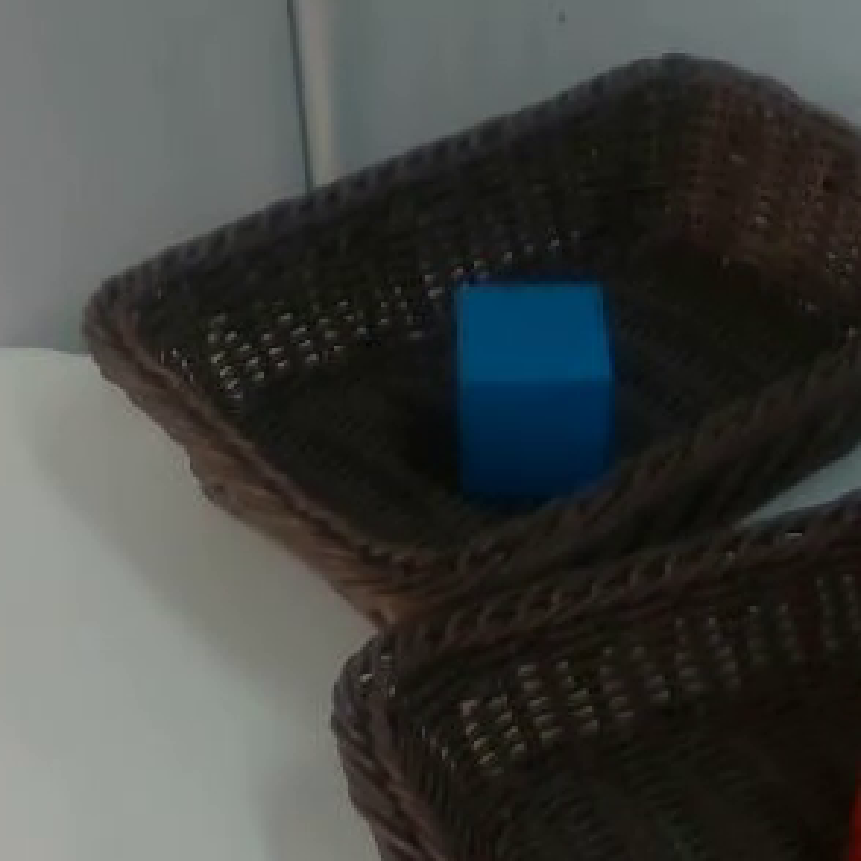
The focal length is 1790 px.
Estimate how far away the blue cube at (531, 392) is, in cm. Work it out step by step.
Real size ~ 4.9 cm
Opposite edges: (458, 392), (613, 392)
Size in pixels = 613 - 458 = 155 px
Depth = focal length * real size / size in pixels = 1790 * 4.9 / 155 = 56.6 cm
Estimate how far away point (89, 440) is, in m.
0.65
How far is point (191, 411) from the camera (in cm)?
54.8
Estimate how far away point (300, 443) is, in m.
0.62
